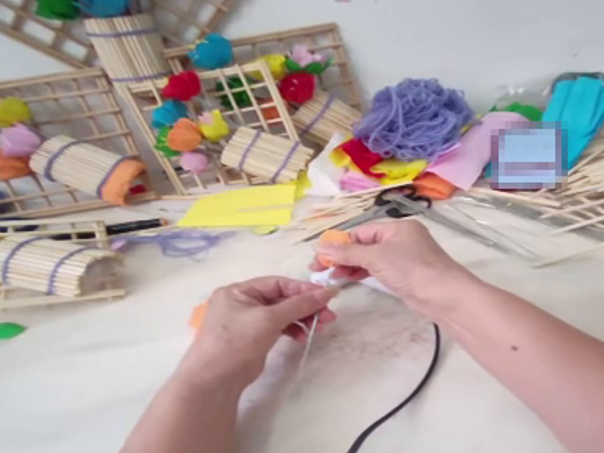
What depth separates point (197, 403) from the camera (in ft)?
0.914

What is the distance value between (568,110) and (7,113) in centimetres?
69.1

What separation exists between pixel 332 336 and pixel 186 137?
37.4 cm

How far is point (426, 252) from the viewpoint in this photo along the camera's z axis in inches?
11.91

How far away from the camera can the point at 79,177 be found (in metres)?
0.679

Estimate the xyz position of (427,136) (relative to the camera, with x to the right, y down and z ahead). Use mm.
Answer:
(148, -137, 571)

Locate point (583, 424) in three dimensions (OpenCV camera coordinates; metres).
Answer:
(0.142, 0.132, 0.218)

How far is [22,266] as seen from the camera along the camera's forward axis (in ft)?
1.609

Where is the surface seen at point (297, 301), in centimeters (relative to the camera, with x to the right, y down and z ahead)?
(-0.1, 6.8, 33.0)

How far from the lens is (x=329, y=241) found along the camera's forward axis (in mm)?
349

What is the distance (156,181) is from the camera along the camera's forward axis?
2.405 ft

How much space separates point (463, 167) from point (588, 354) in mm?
398

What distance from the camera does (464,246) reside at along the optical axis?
1.539 feet

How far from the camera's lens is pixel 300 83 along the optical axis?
656 millimetres

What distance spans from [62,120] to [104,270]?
31.3 centimetres

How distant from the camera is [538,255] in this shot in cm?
43.2
